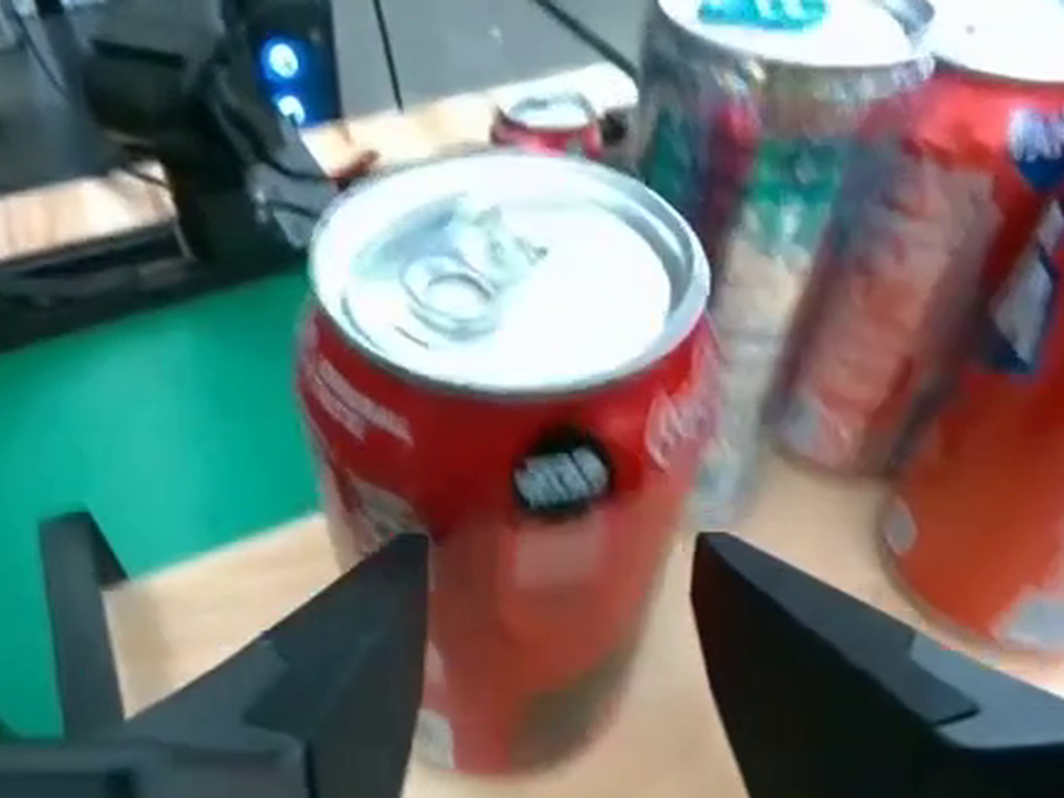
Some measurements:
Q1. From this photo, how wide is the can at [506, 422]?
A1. Around 0.054 metres

